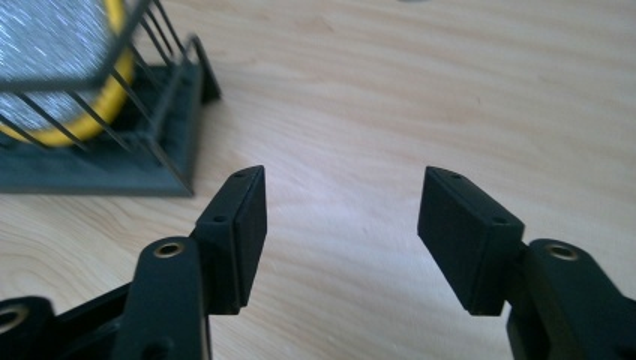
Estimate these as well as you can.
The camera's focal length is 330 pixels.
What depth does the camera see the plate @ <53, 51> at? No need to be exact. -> 17 centimeters.
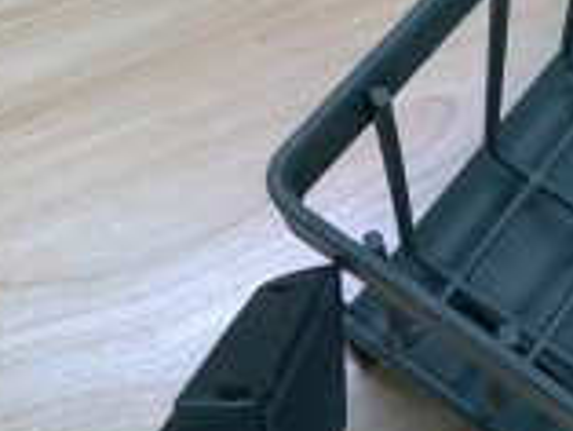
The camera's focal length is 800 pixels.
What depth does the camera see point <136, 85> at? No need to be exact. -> 24 centimeters.
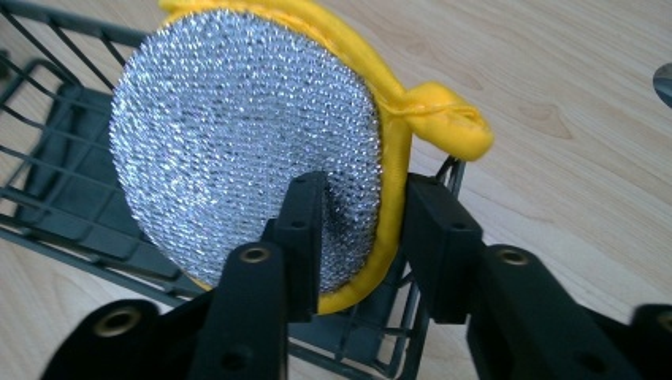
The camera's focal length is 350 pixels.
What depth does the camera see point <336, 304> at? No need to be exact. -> 13 centimeters.
